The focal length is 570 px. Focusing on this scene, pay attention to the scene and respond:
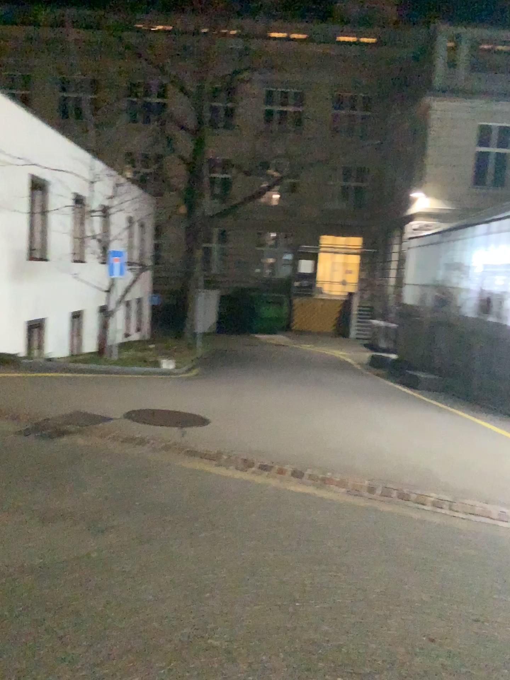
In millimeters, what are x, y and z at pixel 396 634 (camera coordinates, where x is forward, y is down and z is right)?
(2768, 1481, 695)

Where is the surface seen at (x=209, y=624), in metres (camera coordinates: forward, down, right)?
(2.70, 1.39, -0.21)

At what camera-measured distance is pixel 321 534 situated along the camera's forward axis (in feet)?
12.5

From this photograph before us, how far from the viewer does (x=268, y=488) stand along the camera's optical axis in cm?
456

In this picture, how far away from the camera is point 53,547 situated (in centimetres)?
324

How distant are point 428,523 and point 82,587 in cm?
251

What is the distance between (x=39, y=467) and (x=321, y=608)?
8.34 feet

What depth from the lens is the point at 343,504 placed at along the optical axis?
14.3ft

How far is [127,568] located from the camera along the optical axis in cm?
311

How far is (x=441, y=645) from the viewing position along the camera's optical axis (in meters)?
2.72

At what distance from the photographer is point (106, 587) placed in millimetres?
2908

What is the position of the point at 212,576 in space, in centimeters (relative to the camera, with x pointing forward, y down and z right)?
(312, 134, -23)

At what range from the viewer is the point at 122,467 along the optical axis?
465 cm

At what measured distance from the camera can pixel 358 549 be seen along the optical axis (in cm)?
363
